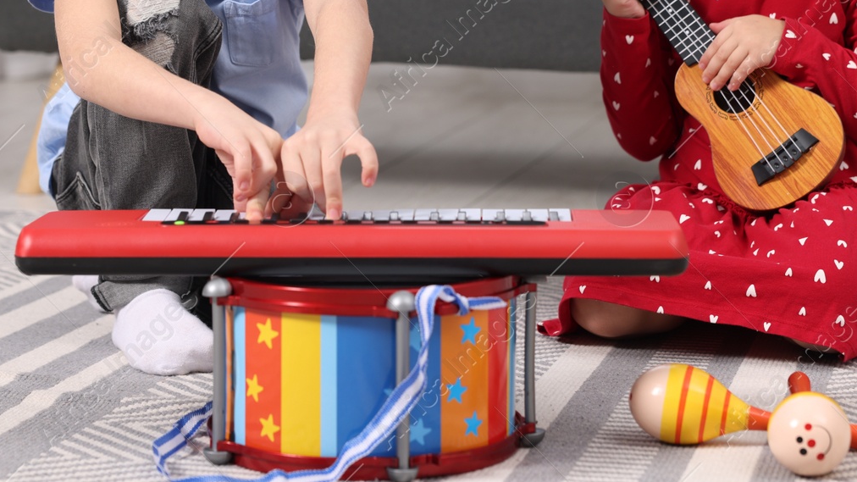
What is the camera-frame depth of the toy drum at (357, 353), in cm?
247.3
